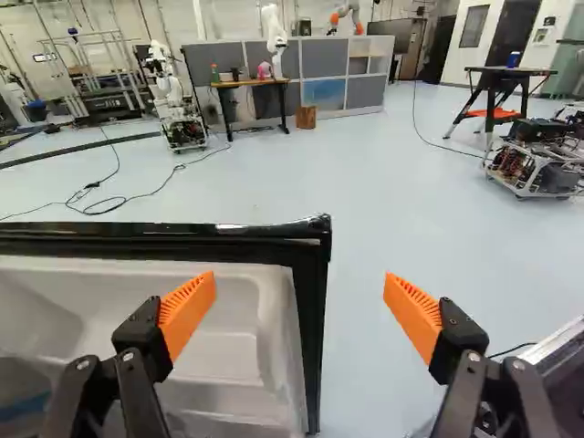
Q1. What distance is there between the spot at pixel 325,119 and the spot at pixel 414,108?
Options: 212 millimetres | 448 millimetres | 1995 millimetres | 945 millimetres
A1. 1995 millimetres

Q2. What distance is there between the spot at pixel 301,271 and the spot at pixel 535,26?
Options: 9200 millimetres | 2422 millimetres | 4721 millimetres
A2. 9200 millimetres

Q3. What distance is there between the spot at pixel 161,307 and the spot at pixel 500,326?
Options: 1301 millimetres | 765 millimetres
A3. 1301 millimetres

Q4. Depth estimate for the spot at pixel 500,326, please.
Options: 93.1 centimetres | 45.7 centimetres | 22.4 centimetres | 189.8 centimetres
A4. 93.1 centimetres

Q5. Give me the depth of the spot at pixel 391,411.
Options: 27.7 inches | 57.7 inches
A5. 27.7 inches

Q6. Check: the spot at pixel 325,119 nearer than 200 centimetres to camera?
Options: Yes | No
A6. No

